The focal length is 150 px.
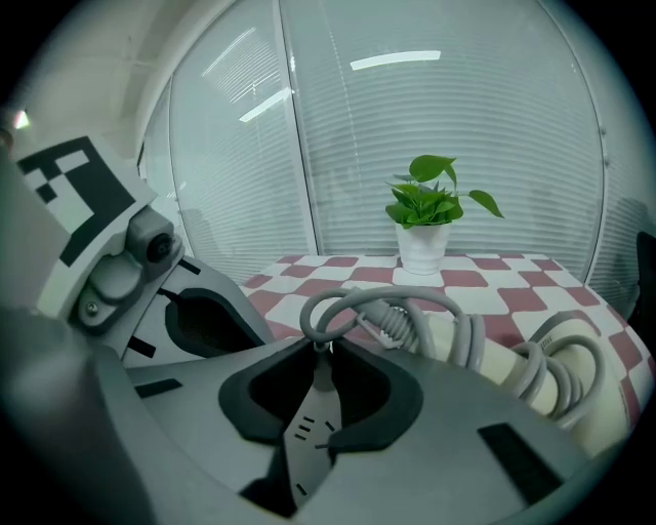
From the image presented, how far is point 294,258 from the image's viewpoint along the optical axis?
481 mm

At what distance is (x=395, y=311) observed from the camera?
0.287ft

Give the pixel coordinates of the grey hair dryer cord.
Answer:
[470,339]

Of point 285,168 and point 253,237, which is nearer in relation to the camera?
point 285,168

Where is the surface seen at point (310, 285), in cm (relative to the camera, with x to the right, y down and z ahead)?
(-3.8, 5.4, 30.9)

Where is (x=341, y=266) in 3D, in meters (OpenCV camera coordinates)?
(0.032, 0.018, 0.373)

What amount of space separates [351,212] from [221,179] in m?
0.631

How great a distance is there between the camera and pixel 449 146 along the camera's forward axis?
0.276 metres

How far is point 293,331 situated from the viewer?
0.639ft

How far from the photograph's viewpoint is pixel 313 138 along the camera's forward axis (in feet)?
1.319

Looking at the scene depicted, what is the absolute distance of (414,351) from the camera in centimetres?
6.7

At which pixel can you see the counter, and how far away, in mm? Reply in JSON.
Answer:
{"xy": [338, 276], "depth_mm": 328}

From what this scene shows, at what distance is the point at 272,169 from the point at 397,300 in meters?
0.580

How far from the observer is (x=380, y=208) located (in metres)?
0.416

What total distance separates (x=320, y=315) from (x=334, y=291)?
0.131 meters

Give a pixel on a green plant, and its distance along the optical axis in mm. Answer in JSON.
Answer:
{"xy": [429, 220], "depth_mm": 221}

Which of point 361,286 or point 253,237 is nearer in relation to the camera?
point 361,286

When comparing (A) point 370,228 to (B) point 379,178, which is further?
(A) point 370,228

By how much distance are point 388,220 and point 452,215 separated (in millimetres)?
213

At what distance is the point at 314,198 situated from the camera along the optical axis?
1.560 ft
